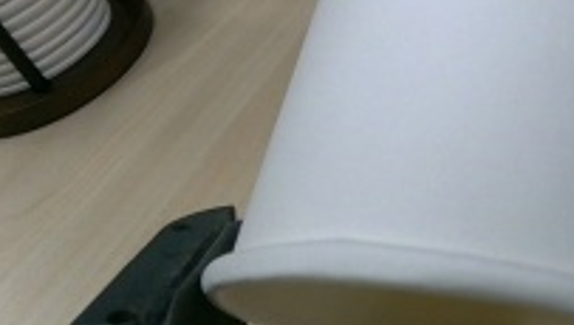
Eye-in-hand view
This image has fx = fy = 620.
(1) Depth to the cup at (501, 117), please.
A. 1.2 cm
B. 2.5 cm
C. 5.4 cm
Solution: C
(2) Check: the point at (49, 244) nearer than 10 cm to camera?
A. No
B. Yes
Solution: A
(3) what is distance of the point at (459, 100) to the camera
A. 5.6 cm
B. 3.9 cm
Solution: A
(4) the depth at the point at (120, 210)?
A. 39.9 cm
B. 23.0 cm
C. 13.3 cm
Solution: B
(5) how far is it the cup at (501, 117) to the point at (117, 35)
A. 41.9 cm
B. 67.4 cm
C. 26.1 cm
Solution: C
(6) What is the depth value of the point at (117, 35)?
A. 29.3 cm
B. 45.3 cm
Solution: A
